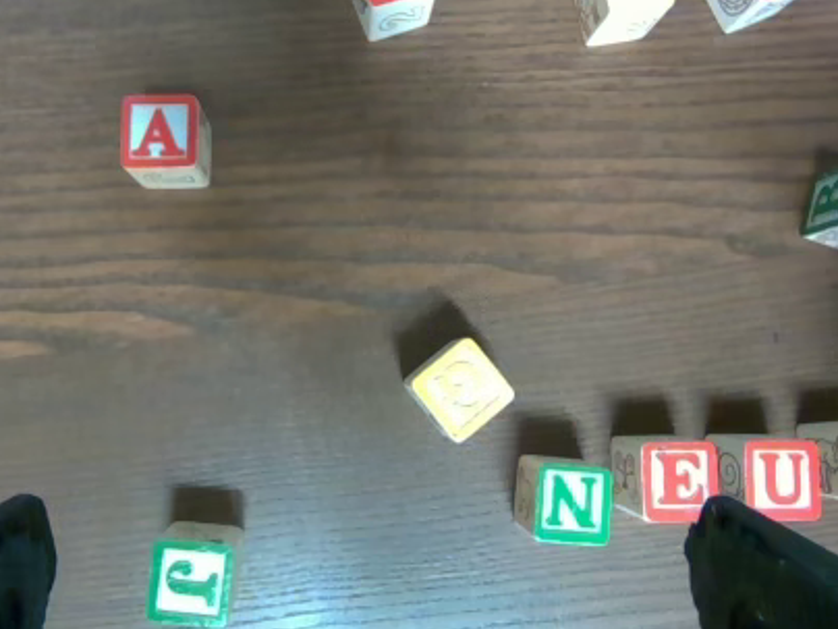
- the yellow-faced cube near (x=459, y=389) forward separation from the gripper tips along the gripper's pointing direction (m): 0.148
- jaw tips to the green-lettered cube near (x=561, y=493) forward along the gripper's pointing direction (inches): 5.1
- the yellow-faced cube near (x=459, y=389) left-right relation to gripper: right
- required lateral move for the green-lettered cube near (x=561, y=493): right
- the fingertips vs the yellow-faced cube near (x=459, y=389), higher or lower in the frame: lower
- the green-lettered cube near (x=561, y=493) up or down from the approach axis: down
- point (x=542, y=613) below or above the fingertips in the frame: below
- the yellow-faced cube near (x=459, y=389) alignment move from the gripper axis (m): 0.036 right, then 0.074 down
